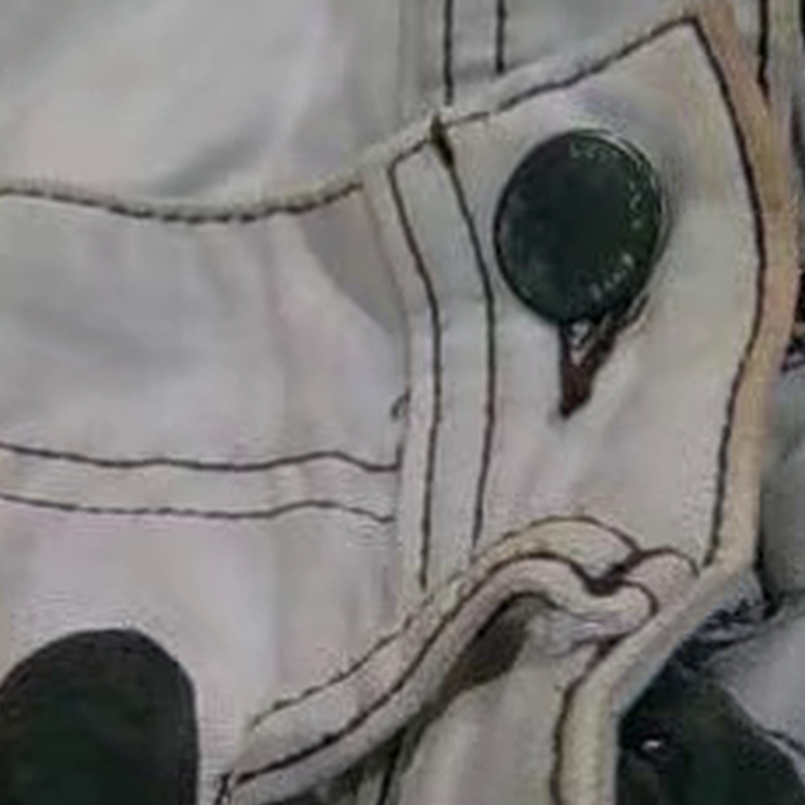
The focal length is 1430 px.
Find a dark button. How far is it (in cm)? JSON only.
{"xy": [579, 222], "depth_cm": 10.6}
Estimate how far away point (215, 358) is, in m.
0.13
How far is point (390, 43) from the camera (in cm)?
12.3
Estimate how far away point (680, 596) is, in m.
0.08
